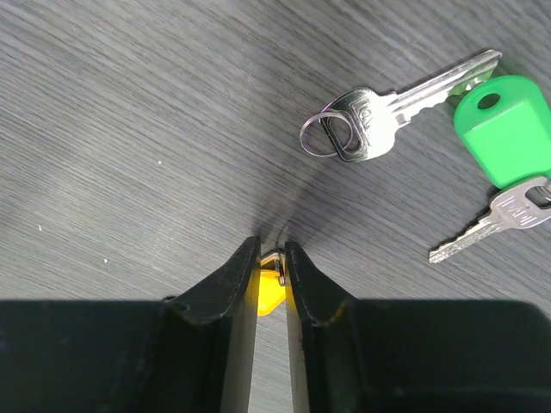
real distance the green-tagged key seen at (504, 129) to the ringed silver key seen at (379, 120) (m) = 0.036
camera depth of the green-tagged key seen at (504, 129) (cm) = 10.0
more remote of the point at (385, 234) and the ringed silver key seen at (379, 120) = point at (385, 234)
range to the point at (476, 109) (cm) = 9.6
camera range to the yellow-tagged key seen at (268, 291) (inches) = 6.5
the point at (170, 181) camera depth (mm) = 137
